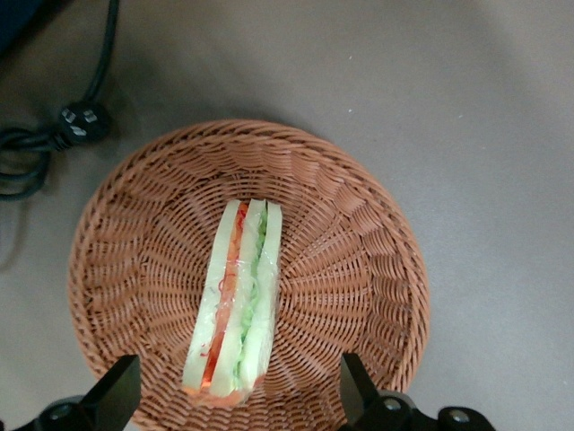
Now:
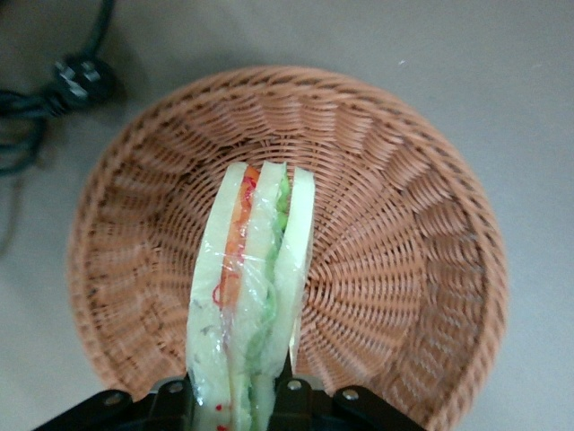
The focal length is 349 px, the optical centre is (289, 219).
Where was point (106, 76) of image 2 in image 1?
[103, 119]
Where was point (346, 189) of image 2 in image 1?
[303, 216]
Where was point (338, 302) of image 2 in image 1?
[297, 310]
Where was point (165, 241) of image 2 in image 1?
[152, 257]
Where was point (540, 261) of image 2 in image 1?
[467, 277]
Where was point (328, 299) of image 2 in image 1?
[288, 308]
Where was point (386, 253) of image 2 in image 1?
[336, 270]
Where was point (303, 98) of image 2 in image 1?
[263, 145]
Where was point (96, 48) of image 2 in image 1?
[94, 93]
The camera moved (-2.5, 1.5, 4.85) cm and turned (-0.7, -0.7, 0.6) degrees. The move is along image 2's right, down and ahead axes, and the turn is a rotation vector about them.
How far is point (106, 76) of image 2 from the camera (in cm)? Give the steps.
Match in image 1: (103, 119)
Lens distortion: small
Corrected for the turn = (103, 119) rotated by (0.7, 0.7, -0.6) degrees = (107, 117)
Shift in y = 117 - 76 = 41 px
Pixels from centre = 117 - 219 = -102 px
Depth = (focal length * move down - pixels from centre * move ahead) / shift = (349 * 1.5 - (-102) * 4.85) / 41 = (523.5 - (-494.7)) / 41 = 1018.2 / 41 = 24.8 cm
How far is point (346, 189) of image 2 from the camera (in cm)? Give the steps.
Match in image 1: (303, 216)
Lens distortion: small
Corrected for the turn = (303, 216) rotated by (0.7, 0.7, -0.6) degrees = (307, 212)
Shift in x = 307 - 346 = -39 px
Pixels from centre = 307 - 289 = 18 px
Depth = (focal length * move right - pixels from centre * move ahead) / shift = (349 * (-2.5) - 18 * 4.85) / (-39) = (-872.5 - 87.3) / (-39) = -959.8 / (-39) = 24.6 cm
